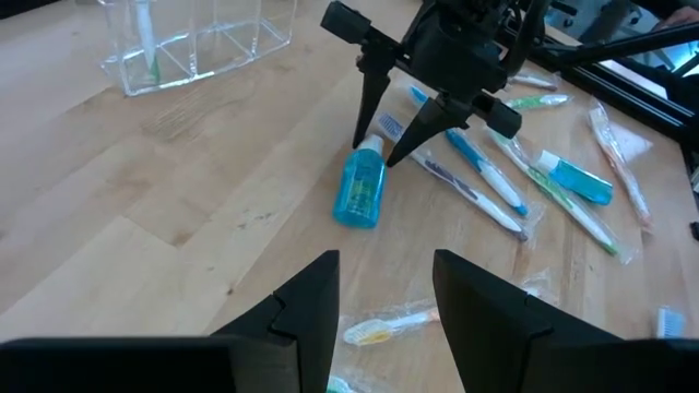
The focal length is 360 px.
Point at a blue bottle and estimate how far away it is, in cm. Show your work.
Position in the image: (357, 202)
Endpoints: (342, 176), (384, 185)
Span in the image = √((384 − 342)² + (185 − 176)²) = 43 px
Physical span ≈ 3.5 cm
Distance = focal length × physical span / span in the image = 360 × 3.5 / 43 = 29.3 cm
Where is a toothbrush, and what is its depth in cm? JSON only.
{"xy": [375, 331], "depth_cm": 23.5}
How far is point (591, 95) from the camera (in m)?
0.540
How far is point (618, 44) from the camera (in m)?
0.494
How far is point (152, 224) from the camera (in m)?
0.237
